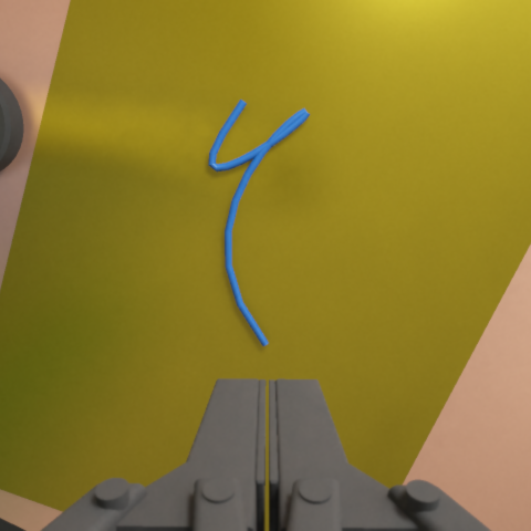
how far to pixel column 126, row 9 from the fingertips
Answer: My estimate: 355 mm.
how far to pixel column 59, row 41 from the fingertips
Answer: My estimate: 370 mm.
